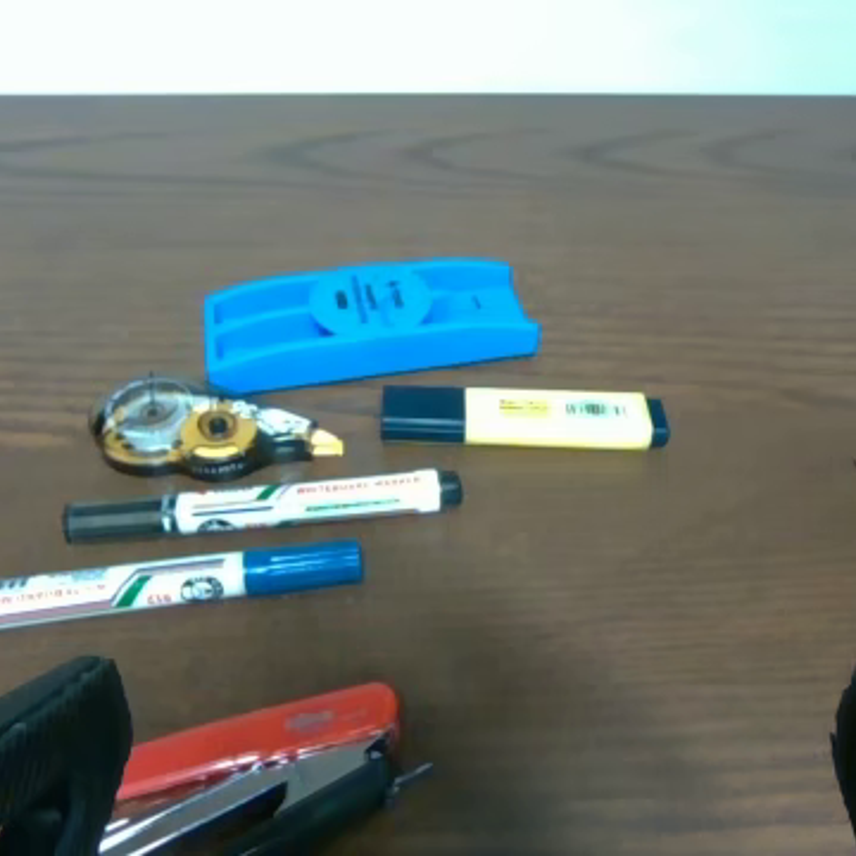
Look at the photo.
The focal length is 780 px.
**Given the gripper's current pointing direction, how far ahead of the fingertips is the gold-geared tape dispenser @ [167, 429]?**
0.20 meters

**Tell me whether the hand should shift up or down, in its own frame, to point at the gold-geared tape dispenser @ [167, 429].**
down

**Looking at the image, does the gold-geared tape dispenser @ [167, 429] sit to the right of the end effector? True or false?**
false

